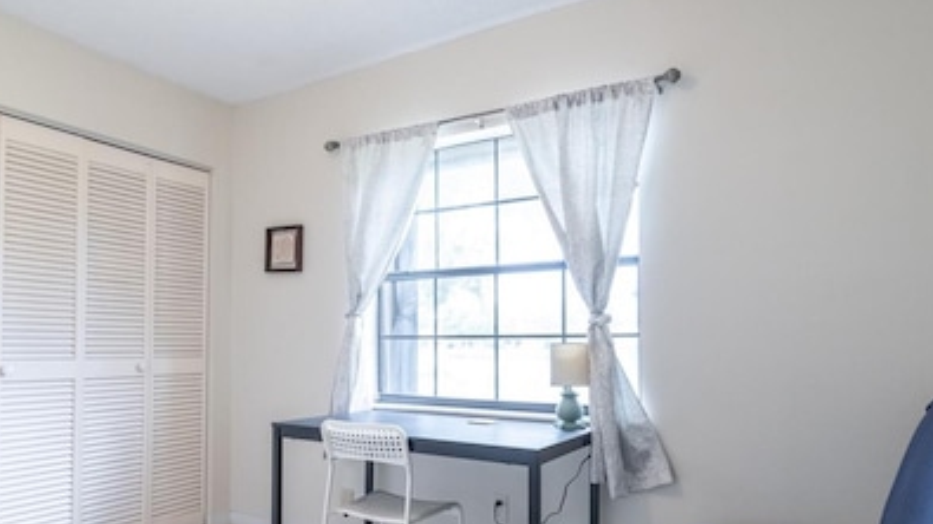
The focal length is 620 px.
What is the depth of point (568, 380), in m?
2.447
